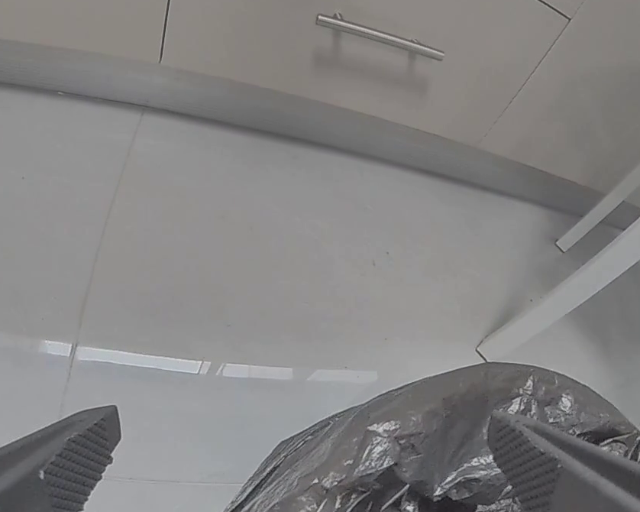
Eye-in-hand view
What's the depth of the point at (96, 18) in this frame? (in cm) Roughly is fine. The camera is 34 cm from the point at (96, 18).
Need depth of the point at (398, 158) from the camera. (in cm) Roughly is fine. Maybe 65 cm.
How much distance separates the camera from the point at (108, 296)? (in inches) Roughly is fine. Approximately 14 in.
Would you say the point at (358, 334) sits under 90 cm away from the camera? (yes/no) yes
